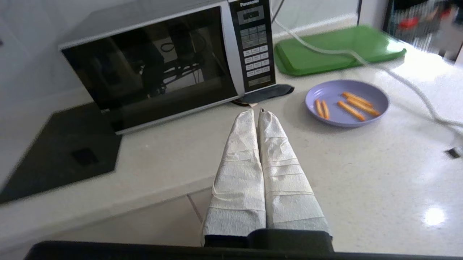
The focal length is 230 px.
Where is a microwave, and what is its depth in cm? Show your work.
Position in the image: (168, 57)
Edge pixels: (80, 80), (271, 29)
Size in the image = sqrt((271 - 80)^2 + (80 - 29)^2) = 198 px
True size: about 48.1 cm
Distance = focal length * true size / size in the image = 230 * 48.1 / 198 = 55.9 cm
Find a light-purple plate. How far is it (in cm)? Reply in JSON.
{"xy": [327, 91], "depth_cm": 66.0}
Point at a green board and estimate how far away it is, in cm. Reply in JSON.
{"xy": [299, 61], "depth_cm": 80.2}
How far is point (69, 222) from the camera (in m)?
0.494
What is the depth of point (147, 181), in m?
0.541
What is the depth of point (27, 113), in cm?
89.9
